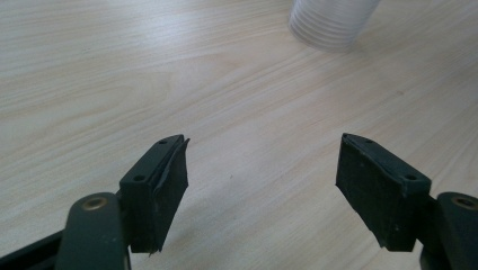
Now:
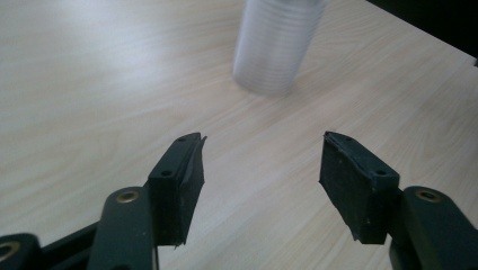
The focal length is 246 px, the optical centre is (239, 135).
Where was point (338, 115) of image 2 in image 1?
[406, 78]
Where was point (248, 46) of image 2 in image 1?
out of view
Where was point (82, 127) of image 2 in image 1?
[134, 65]
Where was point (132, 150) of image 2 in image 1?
[185, 92]
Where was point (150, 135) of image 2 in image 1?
[203, 79]
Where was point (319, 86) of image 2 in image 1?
[384, 45]
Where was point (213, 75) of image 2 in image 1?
[268, 24]
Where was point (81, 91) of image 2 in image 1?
[131, 29]
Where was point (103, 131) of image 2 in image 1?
[154, 70]
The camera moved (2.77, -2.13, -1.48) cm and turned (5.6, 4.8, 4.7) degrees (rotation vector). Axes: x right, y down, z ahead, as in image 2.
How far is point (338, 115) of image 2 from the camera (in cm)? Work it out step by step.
In image 1: (406, 78)
Lens distortion: small
With the camera's turn undone = (406, 78) rotated by (-5.6, -4.8, -4.7) degrees = (371, 93)
Disparity in x = 371 - 338 = 33 px
Pixels from centre = 371 - 239 = 132 px
Depth = (focal length * move right - pixels from centre * move ahead) / disparity = (246 * 2.77 - 132 * (-1.48)) / 33 = (681.42 - (-195.36)) / 33 = 876.78 / 33 = 26.6 cm
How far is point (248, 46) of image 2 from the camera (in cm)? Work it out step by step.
In image 1: out of view, so can't triangulate
Estimated depth ≈ 22.8 cm
